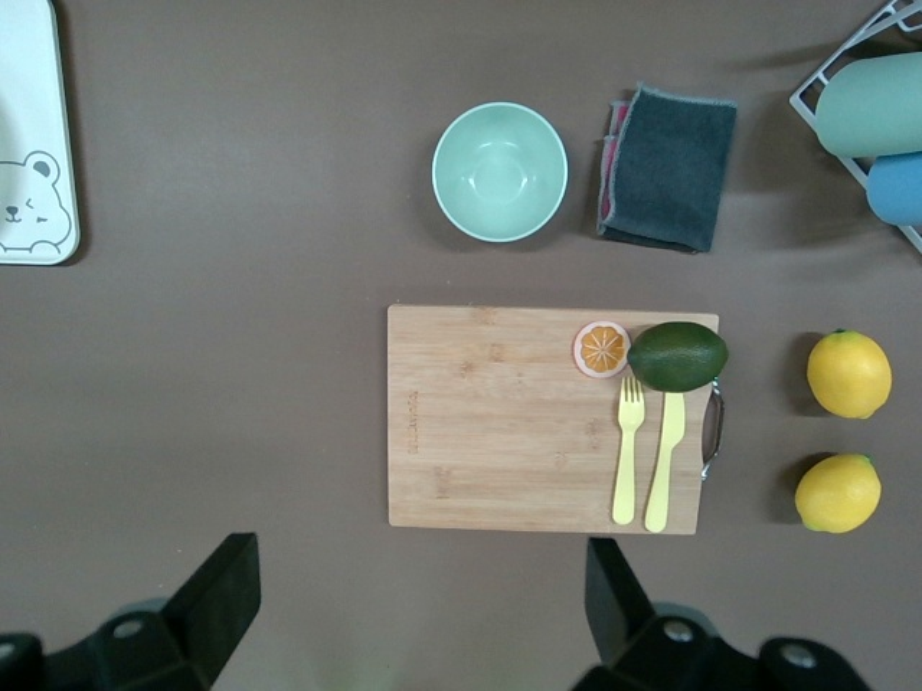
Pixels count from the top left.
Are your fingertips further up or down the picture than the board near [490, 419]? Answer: Down.
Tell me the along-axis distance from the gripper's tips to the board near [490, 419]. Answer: Around 40.6cm.
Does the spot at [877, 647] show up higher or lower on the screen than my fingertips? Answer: Lower.
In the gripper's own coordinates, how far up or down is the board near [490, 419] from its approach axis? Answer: Down 6.1cm.
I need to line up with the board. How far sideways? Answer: Right 4.1cm.
